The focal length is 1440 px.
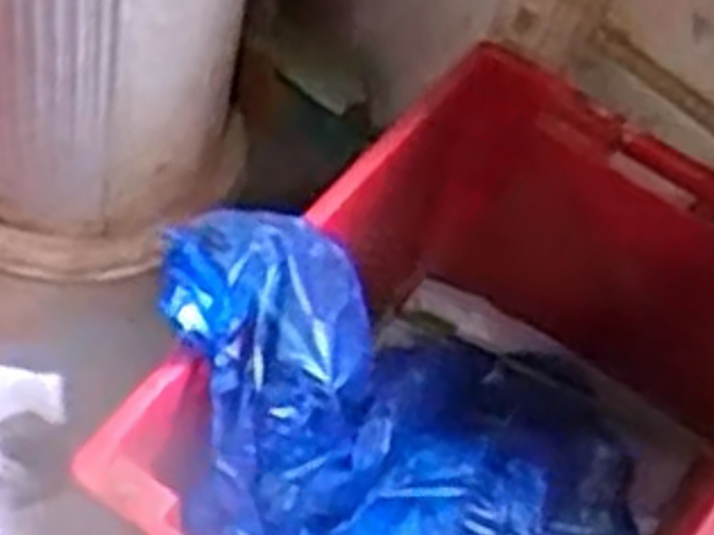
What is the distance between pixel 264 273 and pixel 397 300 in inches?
15.86

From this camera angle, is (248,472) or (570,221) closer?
(248,472)

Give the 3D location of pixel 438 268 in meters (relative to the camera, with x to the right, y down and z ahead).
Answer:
(0.083, 0.002, 1.527)

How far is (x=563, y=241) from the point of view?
1.426m

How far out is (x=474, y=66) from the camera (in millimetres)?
1386

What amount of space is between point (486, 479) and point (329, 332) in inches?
10.98

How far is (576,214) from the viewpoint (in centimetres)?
140.0

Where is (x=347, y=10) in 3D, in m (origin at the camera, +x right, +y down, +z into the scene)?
(-0.014, -0.318, 1.834)

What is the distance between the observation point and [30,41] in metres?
1.309

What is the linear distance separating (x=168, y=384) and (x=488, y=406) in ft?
1.449

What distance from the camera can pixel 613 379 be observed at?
4.883ft

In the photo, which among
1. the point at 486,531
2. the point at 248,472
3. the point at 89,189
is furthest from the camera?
the point at 89,189

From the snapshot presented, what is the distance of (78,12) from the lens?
4.148 feet

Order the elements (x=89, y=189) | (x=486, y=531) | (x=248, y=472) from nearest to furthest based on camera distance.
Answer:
(x=248, y=472) < (x=486, y=531) < (x=89, y=189)

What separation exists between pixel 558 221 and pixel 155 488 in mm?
521

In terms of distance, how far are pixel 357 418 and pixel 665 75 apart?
1.448 feet

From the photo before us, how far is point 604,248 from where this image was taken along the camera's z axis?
1.405 m

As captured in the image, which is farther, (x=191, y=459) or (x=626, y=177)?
(x=626, y=177)

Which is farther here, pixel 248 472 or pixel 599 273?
pixel 599 273

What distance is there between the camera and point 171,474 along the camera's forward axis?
1.154m

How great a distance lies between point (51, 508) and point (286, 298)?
31.6 centimetres

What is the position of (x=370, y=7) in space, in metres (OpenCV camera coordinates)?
(0.014, -0.315, 1.806)

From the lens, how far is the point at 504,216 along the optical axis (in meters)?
1.448
